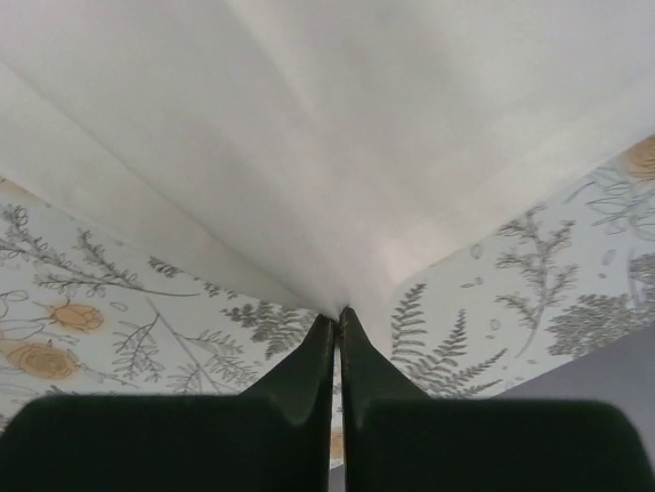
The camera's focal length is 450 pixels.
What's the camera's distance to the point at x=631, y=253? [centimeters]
It's 19.5 centimeters away.

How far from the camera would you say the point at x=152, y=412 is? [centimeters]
Around 3.3 centimeters.

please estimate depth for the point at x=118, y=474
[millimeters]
Approximately 30 millimeters.

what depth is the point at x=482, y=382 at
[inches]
I'd say 9.9 inches.

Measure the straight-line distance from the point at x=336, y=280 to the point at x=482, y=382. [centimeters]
About 12.4 centimeters, straight-line.

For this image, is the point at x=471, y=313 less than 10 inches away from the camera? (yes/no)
Yes.

